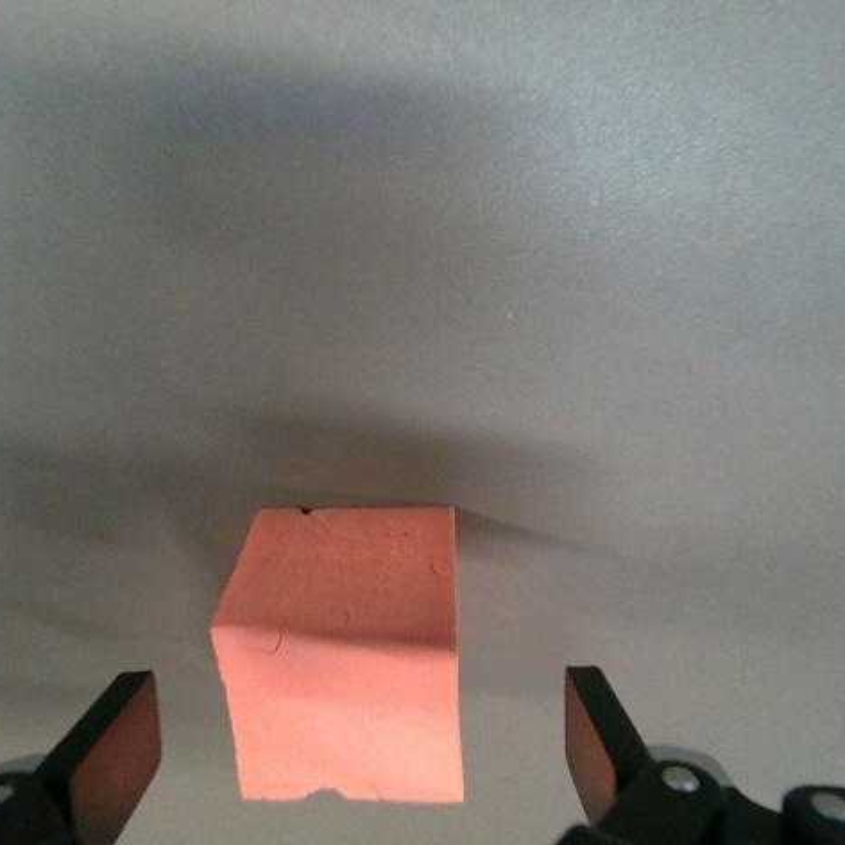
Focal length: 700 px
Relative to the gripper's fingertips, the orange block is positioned 0.2 inches to the left, 0.6 inches up and 0.0 inches back.
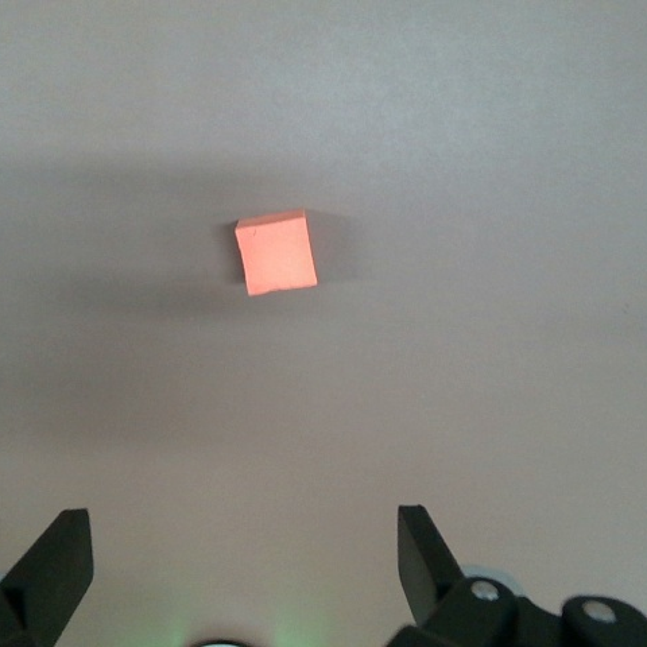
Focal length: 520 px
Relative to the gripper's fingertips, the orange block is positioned 0.4 inches to the right, 3.9 inches up and 11.8 inches forward.
